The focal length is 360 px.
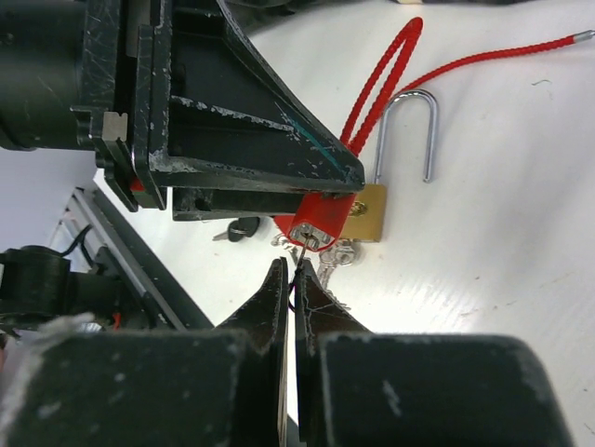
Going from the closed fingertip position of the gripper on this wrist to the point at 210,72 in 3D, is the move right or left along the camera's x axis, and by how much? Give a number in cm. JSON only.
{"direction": "left", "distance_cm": 3.1}

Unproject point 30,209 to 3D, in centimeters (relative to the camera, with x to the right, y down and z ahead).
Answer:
(-49.5, -2.7, 66.5)

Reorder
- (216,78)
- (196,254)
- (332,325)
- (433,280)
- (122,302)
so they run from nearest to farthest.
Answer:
(332,325)
(216,78)
(433,280)
(196,254)
(122,302)

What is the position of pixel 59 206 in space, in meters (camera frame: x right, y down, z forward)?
(-0.460, -0.035, 0.694)

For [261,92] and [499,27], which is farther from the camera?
[499,27]

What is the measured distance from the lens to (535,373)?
0.032 metres

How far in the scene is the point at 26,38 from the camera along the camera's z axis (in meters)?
0.117

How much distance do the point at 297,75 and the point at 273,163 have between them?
28.5 centimetres

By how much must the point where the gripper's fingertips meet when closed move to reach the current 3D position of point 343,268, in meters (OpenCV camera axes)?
(0.040, 0.019, 0.149)

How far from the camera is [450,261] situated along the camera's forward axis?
0.248 m

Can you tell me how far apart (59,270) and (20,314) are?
5.7 centimetres

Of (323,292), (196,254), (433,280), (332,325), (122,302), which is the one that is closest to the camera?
(332,325)

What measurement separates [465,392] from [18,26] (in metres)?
0.157

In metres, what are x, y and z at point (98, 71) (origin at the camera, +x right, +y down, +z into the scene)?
(-0.063, -0.048, 0.113)

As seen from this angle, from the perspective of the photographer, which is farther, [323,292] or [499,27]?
[499,27]

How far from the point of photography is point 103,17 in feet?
0.383

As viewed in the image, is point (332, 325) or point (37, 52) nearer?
point (332, 325)

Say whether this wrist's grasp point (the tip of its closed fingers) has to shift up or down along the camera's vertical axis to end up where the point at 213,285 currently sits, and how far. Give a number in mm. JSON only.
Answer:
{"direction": "down", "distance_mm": 49}

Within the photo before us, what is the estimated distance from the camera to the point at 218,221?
41.0 centimetres

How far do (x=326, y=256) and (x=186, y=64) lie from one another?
0.201 metres

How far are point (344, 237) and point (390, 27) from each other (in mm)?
198

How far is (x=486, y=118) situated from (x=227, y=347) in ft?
0.908

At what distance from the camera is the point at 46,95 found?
0.402 ft

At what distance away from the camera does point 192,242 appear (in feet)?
1.415

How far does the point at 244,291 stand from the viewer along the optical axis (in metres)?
0.361

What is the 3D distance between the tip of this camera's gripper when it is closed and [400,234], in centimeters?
15.0

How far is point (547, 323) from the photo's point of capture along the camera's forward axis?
0.682 feet
